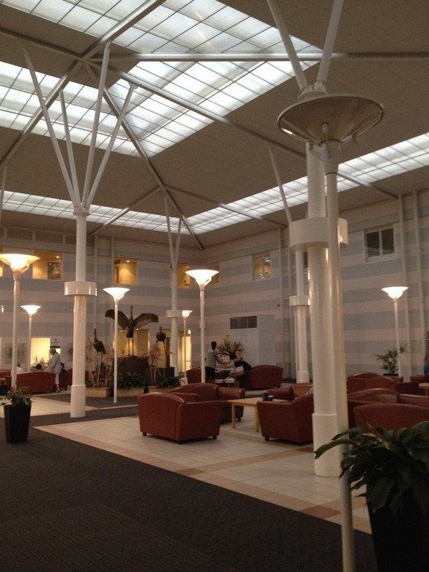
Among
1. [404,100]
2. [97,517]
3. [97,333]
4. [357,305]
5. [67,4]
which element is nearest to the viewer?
[97,517]

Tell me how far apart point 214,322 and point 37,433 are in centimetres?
1958

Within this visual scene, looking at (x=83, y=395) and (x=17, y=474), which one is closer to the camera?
(x=17, y=474)

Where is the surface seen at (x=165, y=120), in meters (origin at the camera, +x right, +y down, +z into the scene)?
(-1.58, -5.30, 17.23)

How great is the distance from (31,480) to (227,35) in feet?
33.7

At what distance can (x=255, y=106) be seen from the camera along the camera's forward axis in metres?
15.3

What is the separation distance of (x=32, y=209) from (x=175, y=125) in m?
9.33

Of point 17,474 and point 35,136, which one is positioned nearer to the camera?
point 17,474

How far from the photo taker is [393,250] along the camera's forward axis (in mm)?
21125

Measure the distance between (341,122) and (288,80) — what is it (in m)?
10.5

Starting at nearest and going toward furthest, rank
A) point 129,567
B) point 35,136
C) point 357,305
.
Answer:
point 129,567 < point 35,136 < point 357,305

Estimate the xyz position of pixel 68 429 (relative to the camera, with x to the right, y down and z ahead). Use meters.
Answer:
(-2.98, 2.93, 10.97)

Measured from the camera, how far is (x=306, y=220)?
6973mm

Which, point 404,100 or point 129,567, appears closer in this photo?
point 129,567

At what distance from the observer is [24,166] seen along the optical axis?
19.3 m

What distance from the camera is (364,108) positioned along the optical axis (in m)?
3.92

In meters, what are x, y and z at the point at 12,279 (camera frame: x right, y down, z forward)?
(-9.13, -0.28, 24.31)

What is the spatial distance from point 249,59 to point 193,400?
7842 mm

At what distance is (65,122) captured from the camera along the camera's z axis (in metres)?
13.5

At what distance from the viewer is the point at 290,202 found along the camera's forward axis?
22438mm

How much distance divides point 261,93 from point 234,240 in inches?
564

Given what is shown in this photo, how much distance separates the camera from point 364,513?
5.15 metres

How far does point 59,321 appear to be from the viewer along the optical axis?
84.4ft
